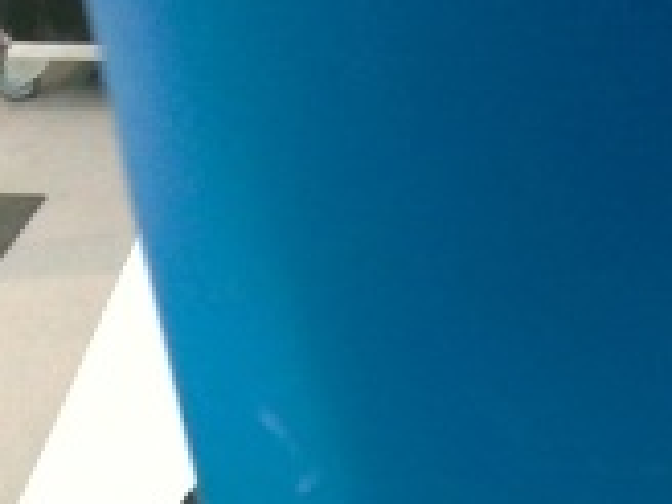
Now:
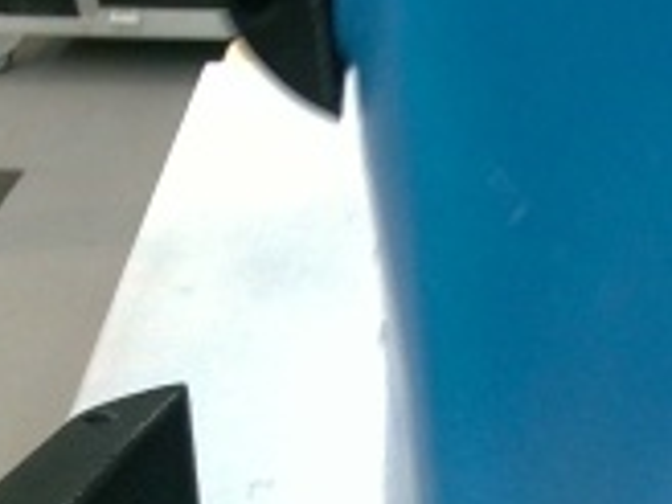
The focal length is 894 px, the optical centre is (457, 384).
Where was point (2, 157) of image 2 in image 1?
[25, 182]
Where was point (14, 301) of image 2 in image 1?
[33, 325]
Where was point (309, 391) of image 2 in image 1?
hidden
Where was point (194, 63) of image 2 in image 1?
hidden
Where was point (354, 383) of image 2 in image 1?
hidden
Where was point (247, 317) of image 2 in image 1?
hidden
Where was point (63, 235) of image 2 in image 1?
[84, 260]
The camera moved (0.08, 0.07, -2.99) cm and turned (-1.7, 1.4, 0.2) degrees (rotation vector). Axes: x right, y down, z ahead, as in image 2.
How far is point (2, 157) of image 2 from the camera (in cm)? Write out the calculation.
In image 1: (25, 182)
Lens distortion: small
Corrected for the turn = (25, 182) rotated by (1.7, -1.4, -0.2) degrees = (-6, 153)
Parallax in x = -6 - 2 = -8 px, too small to triangulate
Depth by eye ~ 173.0 cm
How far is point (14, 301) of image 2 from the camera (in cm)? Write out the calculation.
In image 1: (33, 325)
Lens distortion: small
Corrected for the turn = (33, 325) rotated by (1.7, -1.4, -0.2) degrees = (5, 299)
Parallax in x = 5 - 14 = -9 px, too small to triangulate
Depth by eye ~ 140.2 cm
